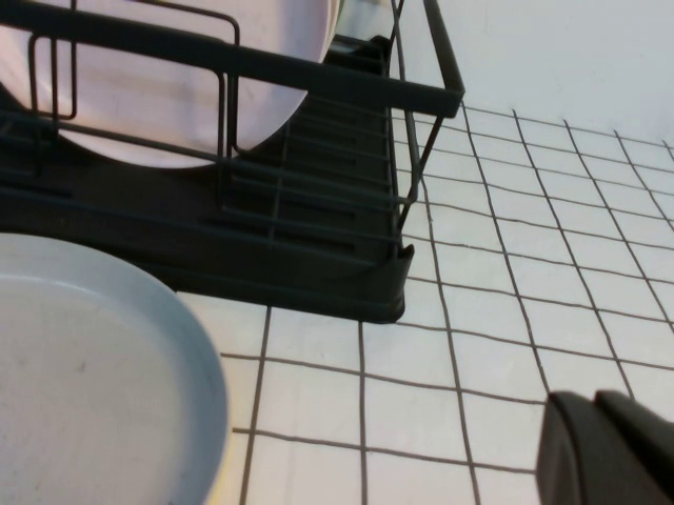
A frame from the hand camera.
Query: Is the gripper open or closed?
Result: It looks closed, or nearly so.
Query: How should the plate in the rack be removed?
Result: Grip it by the rim and lift it straight up, clear of the wires.
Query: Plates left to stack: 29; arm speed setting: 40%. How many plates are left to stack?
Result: 29 plates
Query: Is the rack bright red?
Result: No, it's black.
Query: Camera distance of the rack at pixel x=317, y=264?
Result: 32.6 centimetres
